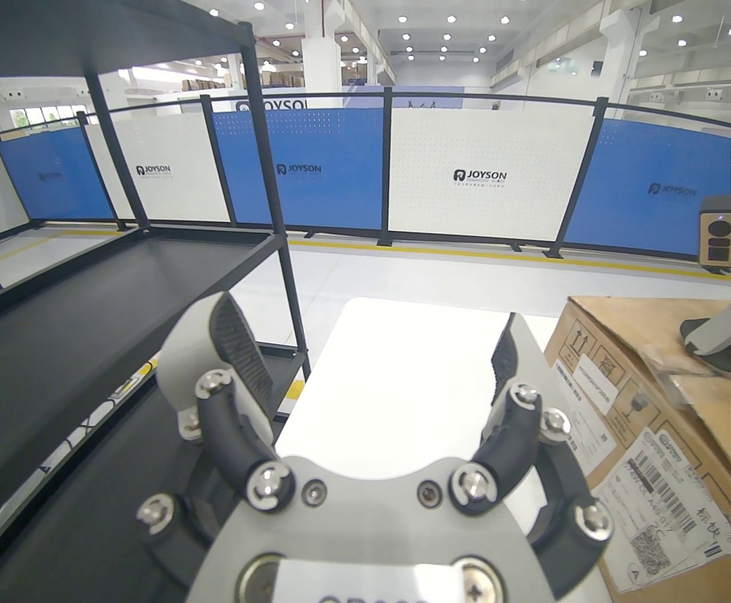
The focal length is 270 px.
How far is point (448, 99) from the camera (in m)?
2.25
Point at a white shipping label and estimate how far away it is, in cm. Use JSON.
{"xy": [592, 442], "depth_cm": 23.3}
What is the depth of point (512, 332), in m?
0.11
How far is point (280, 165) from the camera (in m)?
2.31
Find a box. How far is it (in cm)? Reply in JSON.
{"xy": [648, 411], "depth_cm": 18.1}
